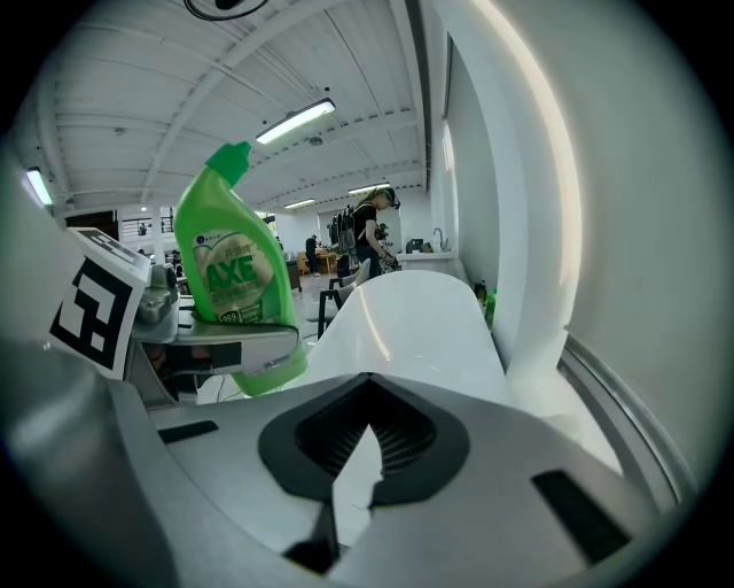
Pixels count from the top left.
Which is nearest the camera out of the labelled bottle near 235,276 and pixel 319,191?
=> the labelled bottle near 235,276
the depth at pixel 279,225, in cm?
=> around 414.7cm
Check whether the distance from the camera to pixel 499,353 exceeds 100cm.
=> no
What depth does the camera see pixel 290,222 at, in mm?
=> around 4145mm
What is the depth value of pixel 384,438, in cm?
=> around 8.3cm
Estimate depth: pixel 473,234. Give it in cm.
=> around 128.7cm
